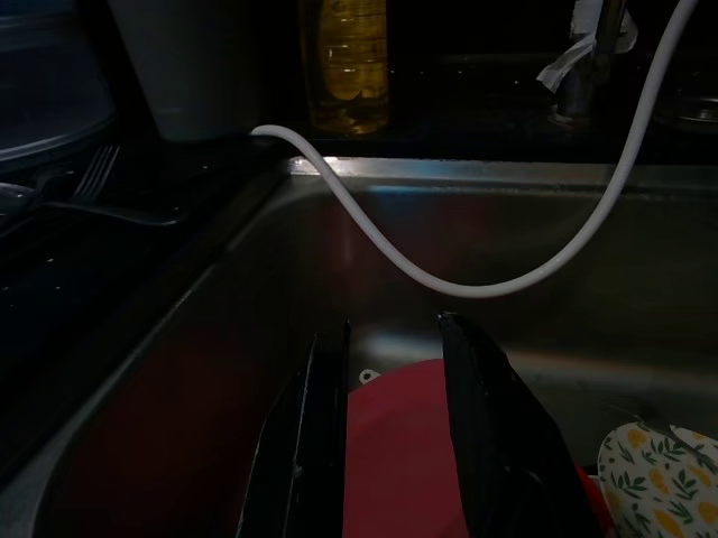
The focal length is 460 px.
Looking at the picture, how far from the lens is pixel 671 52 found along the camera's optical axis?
30.1 cm

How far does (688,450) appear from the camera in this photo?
0.358m

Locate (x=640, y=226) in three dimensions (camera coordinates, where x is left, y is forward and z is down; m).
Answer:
(-0.224, 0.357, -0.025)

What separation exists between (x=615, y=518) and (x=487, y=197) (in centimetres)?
24.8

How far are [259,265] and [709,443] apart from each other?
15.54 inches

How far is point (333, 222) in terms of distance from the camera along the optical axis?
396 mm

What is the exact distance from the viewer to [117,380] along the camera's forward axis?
0.738ft

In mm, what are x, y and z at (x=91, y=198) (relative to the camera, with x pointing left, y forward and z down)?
(191, 322, -43)

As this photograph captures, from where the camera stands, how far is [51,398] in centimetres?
19.8

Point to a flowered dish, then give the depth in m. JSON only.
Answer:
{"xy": [657, 482], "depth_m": 0.327}

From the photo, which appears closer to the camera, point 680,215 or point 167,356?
point 167,356

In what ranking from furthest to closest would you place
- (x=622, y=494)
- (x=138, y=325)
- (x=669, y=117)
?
(x=669, y=117) > (x=622, y=494) > (x=138, y=325)

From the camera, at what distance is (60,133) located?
41.9cm

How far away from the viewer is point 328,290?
424mm

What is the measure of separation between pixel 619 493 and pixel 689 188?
0.763 feet

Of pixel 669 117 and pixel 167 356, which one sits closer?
pixel 167 356

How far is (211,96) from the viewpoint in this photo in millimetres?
398

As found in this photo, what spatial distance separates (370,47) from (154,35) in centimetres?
17.9
